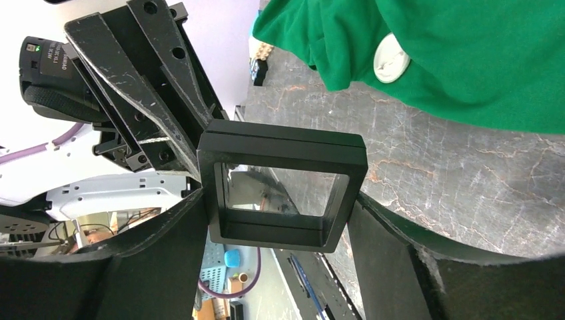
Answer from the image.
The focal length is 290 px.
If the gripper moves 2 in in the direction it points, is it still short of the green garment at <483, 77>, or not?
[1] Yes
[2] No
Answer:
[1]
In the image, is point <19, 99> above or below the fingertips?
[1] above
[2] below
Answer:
[1]
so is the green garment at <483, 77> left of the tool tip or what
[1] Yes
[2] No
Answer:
[2]
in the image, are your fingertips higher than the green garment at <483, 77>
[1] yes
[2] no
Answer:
[2]
